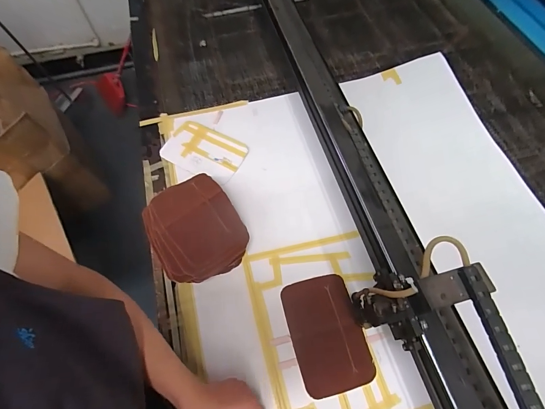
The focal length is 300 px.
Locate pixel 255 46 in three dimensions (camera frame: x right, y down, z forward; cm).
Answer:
(-5.1, -46.8, 90.3)

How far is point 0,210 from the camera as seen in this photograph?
0.281 m

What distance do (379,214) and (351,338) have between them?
0.236 meters

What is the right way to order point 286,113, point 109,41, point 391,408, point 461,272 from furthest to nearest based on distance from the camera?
point 109,41 > point 286,113 > point 391,408 > point 461,272

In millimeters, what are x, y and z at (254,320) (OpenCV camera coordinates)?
(-33, 218, 576)

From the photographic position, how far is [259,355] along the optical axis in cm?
54.8

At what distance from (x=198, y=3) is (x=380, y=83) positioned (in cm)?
65.3

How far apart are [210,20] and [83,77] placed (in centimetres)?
110.8

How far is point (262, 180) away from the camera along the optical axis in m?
0.704

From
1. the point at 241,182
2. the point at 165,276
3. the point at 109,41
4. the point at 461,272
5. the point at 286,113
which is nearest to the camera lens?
the point at 461,272

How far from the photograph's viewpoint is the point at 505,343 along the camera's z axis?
351 mm

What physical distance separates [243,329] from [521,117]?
0.849 metres

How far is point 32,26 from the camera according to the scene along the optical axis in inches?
59.00

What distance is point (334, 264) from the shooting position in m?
0.620

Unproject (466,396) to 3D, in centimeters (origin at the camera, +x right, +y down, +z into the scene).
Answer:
(24.4, 24.1, 38.3)

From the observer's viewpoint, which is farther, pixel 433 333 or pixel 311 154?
pixel 311 154

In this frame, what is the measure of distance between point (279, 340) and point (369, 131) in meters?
0.602

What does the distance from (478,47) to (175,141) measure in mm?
882

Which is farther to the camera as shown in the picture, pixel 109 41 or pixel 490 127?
pixel 109 41

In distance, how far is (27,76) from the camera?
46.86 inches

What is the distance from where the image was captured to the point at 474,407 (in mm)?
383

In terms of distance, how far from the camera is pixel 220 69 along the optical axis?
0.853 metres
